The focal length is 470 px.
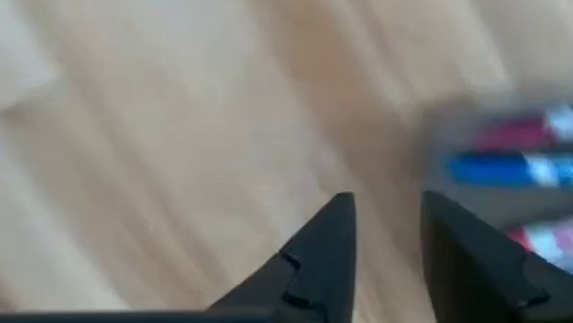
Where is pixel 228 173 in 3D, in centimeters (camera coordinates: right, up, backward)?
(-2.7, -0.6, -23.1)

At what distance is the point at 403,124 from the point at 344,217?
0.139 m

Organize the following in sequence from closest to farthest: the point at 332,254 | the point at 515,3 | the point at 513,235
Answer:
the point at 332,254
the point at 515,3
the point at 513,235

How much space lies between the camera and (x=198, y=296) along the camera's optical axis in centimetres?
24.9

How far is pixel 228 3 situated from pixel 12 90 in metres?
0.106

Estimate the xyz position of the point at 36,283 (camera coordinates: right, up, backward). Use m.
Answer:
(-0.122, -0.060, -0.252)

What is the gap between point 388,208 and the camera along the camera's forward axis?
9.08 inches

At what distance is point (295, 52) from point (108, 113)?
9.1cm

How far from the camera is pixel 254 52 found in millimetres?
214

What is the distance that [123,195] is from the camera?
0.237 meters

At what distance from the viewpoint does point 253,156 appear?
0.747 ft

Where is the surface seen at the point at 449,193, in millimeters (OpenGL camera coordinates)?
(80, -16, -221)

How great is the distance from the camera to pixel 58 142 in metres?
0.231

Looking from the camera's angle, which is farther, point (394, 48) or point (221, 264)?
point (221, 264)

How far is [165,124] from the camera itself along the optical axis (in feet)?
0.742

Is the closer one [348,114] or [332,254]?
[332,254]

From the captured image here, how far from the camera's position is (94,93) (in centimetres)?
22.4

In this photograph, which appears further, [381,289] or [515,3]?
[381,289]

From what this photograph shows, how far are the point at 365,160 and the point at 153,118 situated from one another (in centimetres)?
10.2

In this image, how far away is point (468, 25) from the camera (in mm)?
204

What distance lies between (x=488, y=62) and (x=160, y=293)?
198 millimetres

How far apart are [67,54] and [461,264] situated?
0.668ft

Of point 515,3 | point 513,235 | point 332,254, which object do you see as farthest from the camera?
point 513,235
